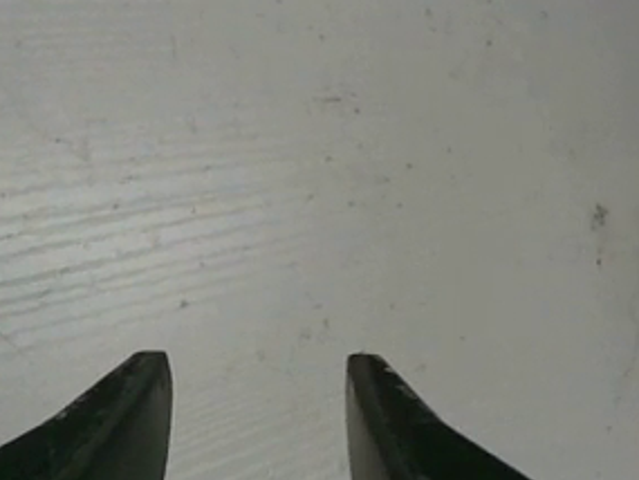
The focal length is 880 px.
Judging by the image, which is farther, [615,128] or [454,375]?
[615,128]

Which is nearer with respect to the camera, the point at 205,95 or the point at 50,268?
the point at 50,268

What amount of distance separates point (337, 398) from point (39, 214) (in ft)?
0.318

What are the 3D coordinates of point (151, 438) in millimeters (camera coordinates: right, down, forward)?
(-25, 30, 129)

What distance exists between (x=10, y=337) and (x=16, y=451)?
0.115 m

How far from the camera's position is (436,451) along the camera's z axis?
9.7cm

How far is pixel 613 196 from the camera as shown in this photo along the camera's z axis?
1.097 ft

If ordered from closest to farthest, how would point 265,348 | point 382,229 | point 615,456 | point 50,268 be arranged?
point 50,268, point 265,348, point 382,229, point 615,456

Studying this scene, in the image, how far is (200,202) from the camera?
0.240m

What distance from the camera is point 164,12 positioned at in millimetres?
249

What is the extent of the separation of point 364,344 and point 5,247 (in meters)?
0.106

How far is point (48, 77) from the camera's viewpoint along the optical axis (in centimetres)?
22.5

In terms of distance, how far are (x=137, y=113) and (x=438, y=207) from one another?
0.340 feet

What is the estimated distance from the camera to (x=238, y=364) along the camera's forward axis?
0.769 feet

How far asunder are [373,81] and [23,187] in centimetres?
12.0

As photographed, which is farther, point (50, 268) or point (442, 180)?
point (442, 180)

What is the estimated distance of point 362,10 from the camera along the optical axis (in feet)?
0.948

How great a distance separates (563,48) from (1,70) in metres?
0.214

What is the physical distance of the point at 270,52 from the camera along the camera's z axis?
0.265 meters

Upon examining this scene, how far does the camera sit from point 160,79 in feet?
0.797

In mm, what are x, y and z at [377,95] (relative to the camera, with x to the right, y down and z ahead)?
(18, -46, 284)

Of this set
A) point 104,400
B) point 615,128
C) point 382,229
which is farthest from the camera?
point 615,128

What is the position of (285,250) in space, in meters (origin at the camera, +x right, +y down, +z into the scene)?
(-0.010, 0.003, 0.251)
